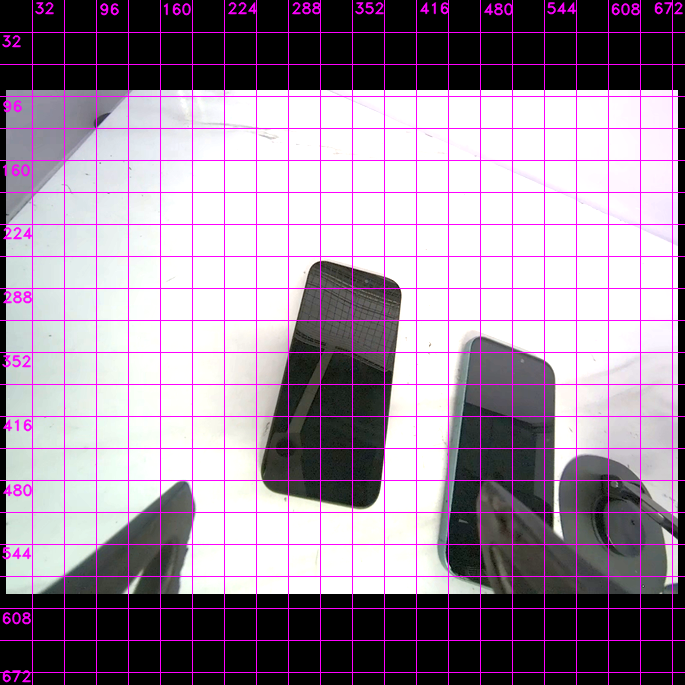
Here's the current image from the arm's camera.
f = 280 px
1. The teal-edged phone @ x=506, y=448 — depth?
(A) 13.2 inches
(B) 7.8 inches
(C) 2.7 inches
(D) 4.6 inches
B
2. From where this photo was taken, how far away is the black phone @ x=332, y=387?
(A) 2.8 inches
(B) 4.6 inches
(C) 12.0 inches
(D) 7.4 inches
D
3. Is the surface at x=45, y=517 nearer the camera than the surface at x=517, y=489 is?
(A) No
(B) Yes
B
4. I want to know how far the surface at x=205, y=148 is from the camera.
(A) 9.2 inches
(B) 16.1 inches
A
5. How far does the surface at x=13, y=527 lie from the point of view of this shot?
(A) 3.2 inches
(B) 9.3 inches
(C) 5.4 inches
C
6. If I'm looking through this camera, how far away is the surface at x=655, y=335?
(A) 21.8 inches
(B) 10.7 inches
B
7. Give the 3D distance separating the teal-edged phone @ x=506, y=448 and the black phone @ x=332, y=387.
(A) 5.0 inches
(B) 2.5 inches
A
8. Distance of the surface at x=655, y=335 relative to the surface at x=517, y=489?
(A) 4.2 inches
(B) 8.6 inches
B
